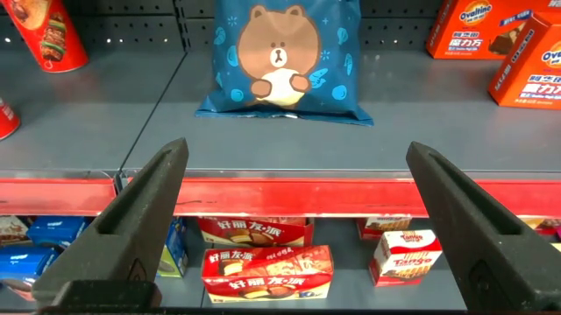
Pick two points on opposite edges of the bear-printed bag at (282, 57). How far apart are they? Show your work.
Physical size ≈ 14.5 cm
Endpoints: (213, 54), (357, 62)
Size in pixels = √((357 − 213)² + (62 − 54)²) = 144 px
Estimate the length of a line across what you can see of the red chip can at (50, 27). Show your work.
Physical size ≈ 6.5 cm
Endpoints: (26, 41), (69, 17)
Size in pixels = √((69 − 26)² + (41 − 17)²) = 49 px
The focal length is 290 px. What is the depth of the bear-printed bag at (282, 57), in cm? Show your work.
Depth = focal length × physical size ÷ size in pixels = 290 × 14.5 ÷ 144 = 29.2 cm
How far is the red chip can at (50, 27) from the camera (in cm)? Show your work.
Depth = focal length × physical size ÷ size in pixels = 290 × 6.5 ÷ 49 = 38.5 cm
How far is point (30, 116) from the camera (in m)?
0.347
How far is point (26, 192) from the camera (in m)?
0.286
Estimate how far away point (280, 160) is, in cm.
27.3
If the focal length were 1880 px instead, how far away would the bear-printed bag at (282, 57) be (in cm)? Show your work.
Depth = focal length × physical size ÷ size in pixels = 1880 × 14.5 ÷ 144 = 189.3 cm
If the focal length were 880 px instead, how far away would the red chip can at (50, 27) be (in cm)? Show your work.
Depth = focal length × physical size ÷ size in pixels = 880 × 6.5 ÷ 49 = 116.7 cm
